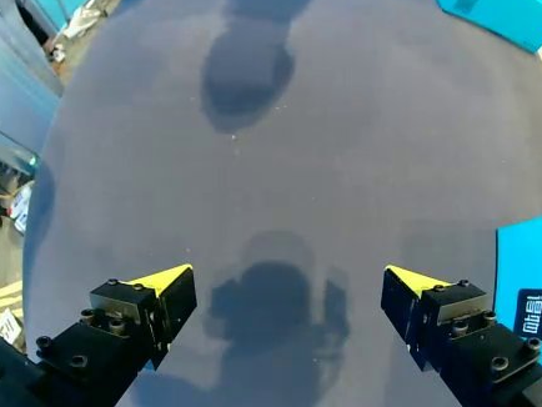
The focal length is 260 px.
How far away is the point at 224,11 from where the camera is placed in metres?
0.319

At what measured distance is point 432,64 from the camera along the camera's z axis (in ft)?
0.946

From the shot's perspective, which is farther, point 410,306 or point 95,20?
point 95,20

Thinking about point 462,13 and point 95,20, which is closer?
point 462,13

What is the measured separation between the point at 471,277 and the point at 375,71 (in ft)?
0.932

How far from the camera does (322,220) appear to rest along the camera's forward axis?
25.4cm

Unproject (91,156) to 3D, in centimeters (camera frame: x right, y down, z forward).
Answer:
(-23.3, -5.3, 27.9)

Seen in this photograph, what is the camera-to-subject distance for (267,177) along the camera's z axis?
26.5cm

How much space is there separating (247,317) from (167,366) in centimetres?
11.2

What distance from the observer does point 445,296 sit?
67mm

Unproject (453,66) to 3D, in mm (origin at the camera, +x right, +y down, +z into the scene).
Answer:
(278, -202, 288)

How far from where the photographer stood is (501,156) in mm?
258

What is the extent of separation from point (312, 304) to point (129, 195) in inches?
8.90

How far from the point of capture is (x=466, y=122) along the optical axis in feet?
0.883

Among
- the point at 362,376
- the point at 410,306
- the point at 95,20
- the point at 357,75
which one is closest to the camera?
the point at 410,306

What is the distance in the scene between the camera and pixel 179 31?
1.029 feet

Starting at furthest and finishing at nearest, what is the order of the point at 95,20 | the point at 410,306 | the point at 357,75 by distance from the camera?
1. the point at 95,20
2. the point at 357,75
3. the point at 410,306

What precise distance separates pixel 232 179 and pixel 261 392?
228mm

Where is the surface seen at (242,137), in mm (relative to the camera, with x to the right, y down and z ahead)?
(-31, -70, 275)

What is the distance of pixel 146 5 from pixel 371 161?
462 millimetres

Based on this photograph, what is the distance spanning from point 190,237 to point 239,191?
6.9 centimetres

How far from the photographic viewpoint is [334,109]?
278 mm

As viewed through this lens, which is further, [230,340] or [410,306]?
[230,340]
